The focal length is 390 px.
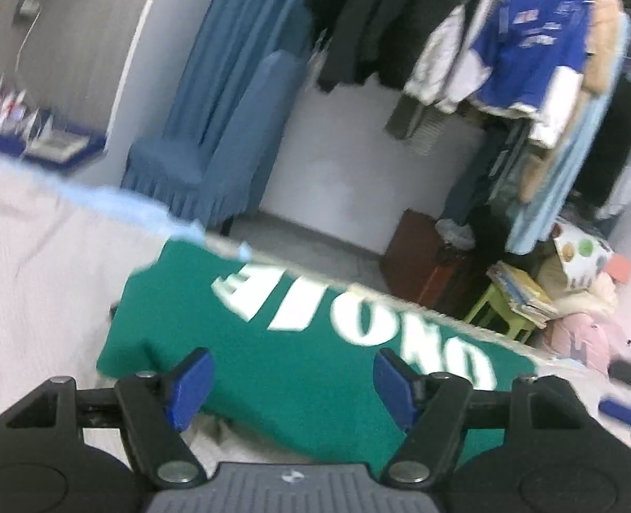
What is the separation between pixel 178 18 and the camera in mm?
1235

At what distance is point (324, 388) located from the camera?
0.975 ft

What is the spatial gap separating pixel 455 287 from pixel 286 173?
41.50 inches

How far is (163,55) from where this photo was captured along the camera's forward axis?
129.6 centimetres

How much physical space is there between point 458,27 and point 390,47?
16.79 inches

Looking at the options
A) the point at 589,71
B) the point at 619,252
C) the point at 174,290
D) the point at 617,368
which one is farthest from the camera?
the point at 619,252

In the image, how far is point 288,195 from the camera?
2.124 meters

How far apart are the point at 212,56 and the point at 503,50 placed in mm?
1303

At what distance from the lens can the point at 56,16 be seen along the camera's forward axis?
848 mm

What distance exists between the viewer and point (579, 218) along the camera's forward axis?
4.904 feet

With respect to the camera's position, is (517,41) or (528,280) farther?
(528,280)

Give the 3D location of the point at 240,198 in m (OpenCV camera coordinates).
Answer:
(-0.307, -0.239, 1.564)

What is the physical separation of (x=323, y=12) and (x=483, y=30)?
0.633 metres

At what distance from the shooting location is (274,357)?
1.015 feet

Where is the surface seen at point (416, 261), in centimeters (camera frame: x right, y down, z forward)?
(51.4, 2.5, 192.8)

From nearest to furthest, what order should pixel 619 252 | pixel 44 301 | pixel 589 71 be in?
pixel 44 301
pixel 589 71
pixel 619 252

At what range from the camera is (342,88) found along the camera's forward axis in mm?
1854

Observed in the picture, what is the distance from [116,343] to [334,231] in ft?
6.727

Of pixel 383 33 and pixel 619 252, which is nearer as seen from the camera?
pixel 383 33

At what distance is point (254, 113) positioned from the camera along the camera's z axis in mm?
1217

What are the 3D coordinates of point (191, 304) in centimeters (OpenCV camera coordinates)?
(-9.9, 3.8, 30.1)

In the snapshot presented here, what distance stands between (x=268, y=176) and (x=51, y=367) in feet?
5.923
